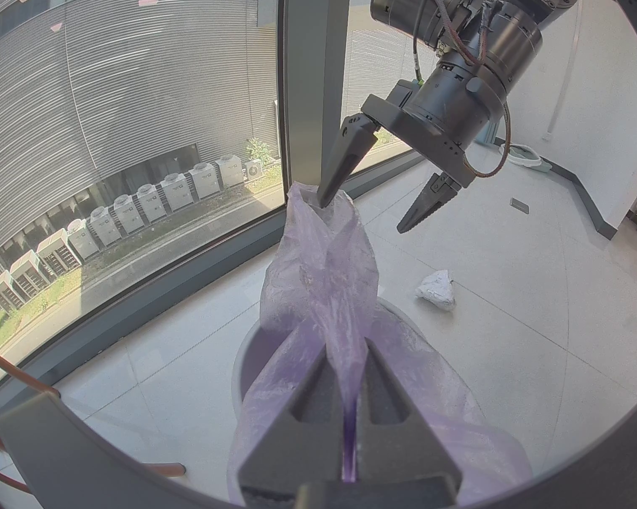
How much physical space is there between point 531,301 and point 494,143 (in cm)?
224.8

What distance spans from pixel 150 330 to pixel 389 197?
957 mm

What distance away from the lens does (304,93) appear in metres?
0.439

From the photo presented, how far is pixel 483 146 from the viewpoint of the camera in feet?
5.362

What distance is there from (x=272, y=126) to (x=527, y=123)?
2612 mm

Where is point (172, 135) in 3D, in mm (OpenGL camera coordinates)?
(-338, 257, -404)

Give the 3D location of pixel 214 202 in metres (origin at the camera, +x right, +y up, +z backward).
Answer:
(-0.294, 0.140, -0.580)

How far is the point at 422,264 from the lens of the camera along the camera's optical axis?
63.0cm

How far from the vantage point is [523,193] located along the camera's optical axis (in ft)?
3.257

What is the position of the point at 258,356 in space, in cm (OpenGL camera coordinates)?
(-7.2, -12.0, -24.6)

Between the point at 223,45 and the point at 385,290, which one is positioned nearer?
the point at 223,45

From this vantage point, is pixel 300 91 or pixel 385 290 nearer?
pixel 300 91

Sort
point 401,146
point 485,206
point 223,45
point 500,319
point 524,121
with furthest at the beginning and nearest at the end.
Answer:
point 524,121 > point 401,146 > point 485,206 > point 500,319 > point 223,45

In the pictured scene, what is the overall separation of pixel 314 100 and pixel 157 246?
1.792ft

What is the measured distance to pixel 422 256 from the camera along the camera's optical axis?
65.2 cm

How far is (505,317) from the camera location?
478mm

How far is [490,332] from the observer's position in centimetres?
45.9

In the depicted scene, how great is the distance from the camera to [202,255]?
0.596 metres

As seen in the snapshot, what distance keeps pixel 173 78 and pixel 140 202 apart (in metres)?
0.288

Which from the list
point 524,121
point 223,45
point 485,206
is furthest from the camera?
point 524,121

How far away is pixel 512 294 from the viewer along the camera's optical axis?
52.5 centimetres

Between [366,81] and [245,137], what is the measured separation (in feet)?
1.753

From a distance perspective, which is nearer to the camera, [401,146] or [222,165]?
[222,165]
